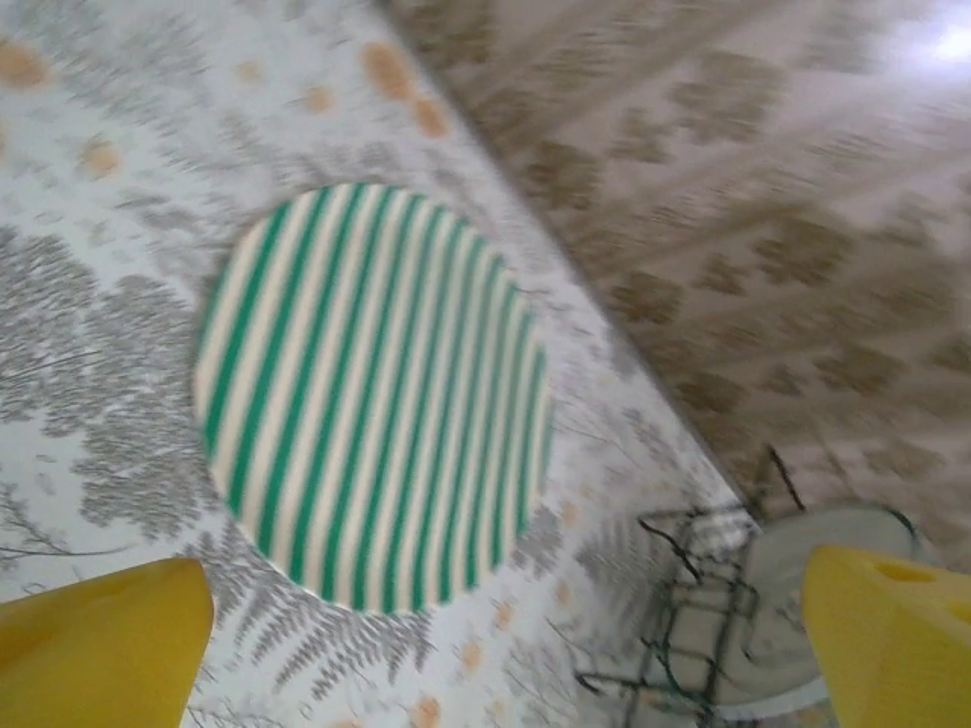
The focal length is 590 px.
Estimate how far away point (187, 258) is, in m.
0.28
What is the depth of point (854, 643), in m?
0.08
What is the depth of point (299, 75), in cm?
34.4
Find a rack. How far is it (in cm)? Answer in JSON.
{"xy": [691, 607], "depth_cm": 50.2}
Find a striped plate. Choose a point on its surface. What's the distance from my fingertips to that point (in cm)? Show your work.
Where the fingertips would meet: pixel (502, 581), depth ≈ 9.4 cm
Striped plate: pixel (372, 395), depth ≈ 34.3 cm
Ahead = object depth − fingertip depth = 34.3 − 9.4 = 24.9 cm
Right of the fingertips ≈ -7.0 cm
Down from the fingertips ≈ -1.7 cm
Distance = √(ahead² + right² + down²) = √(24.9² + (-7.0)² + (-1.7)²) = 25.9 cm
